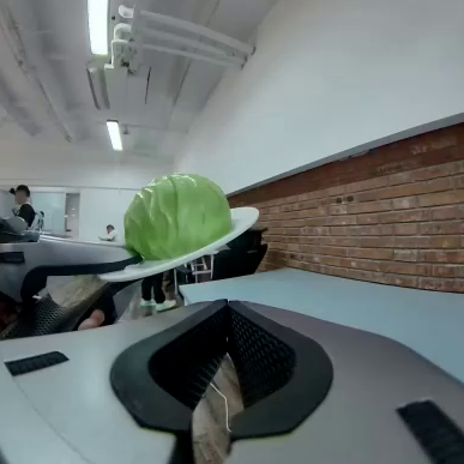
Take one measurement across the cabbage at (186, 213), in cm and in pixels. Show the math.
True size: about 8.9 cm
Edge pixels: (123, 226), (229, 205)
Size in the image = sqrt((229 - 123)^2 + (226 - 205)^2) = 108 px
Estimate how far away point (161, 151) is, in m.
4.324
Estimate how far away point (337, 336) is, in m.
0.062
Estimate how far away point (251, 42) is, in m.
1.412
